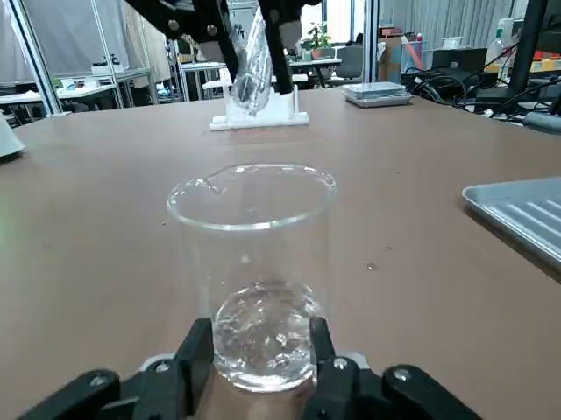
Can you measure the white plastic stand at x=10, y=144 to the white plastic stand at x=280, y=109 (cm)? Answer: 53.6
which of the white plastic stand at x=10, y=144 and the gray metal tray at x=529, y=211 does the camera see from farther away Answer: white plastic stand
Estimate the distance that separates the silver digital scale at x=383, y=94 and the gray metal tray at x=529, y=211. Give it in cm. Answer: 64.7
